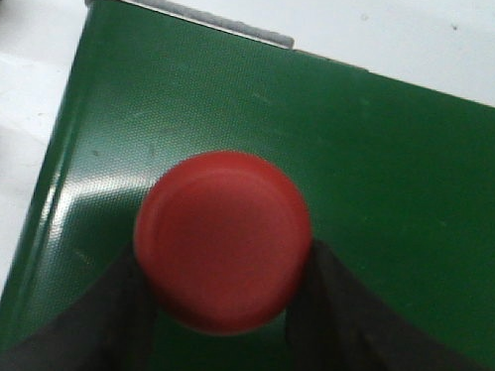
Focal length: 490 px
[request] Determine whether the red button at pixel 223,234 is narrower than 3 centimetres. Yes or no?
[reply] No.
